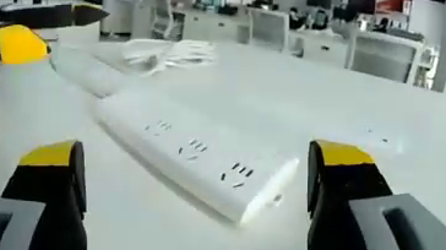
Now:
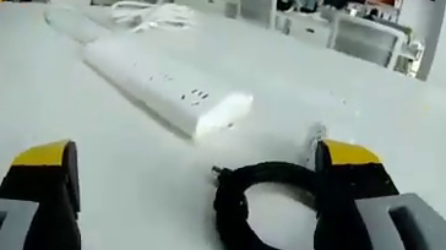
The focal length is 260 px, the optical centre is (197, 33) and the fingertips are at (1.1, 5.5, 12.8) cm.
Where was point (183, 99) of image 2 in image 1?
[223, 180]
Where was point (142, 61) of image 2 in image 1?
[167, 124]
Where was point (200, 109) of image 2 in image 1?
[246, 192]
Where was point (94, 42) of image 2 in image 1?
[111, 96]
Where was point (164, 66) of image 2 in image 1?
[192, 128]
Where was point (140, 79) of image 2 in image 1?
[169, 151]
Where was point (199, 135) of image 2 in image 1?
[244, 221]
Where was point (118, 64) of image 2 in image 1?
[141, 129]
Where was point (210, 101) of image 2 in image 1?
[256, 179]
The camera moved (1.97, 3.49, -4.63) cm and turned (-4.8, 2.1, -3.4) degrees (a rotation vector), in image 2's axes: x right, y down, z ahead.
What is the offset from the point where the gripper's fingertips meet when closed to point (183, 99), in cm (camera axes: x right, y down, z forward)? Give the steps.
In image 1: (223, 180)
Lens distortion: too large to triangulate
Depth ≈ 22.4 cm
Right of the camera ≈ -1.3 cm
Down from the camera ≈ 5.9 cm
Offset = (right, down, depth) − fingertips = (-1.3, 5.9, 22.4) − (1.1, 5.5, 12.8) = (-2.4, 0.4, 9.6) cm
If I closed now, would that point be between the fingertips? no
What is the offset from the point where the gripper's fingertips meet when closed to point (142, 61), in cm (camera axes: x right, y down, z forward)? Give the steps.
In image 1: (167, 124)
Lens distortion: too large to triangulate
Depth ≈ 28.9 cm
Right of the camera ≈ -6.3 cm
Down from the camera ≈ 3.3 cm
Offset = (right, down, depth) − fingertips = (-6.3, 3.3, 28.9) − (1.1, 5.5, 12.8) = (-7.4, -2.2, 16.1) cm
If I closed now, would that point be between the fingertips? no
